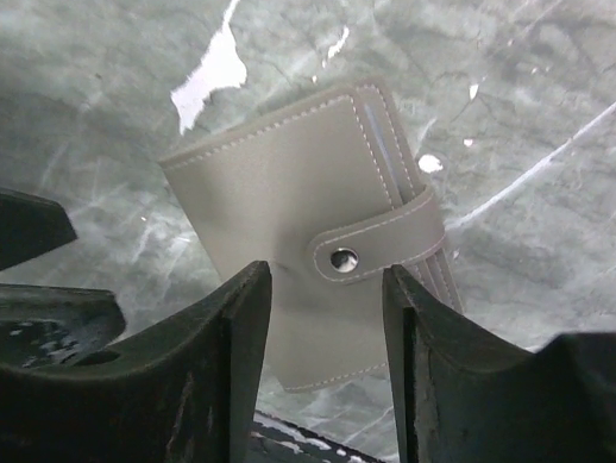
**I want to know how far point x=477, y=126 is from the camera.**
Roughly 15.8 centimetres.

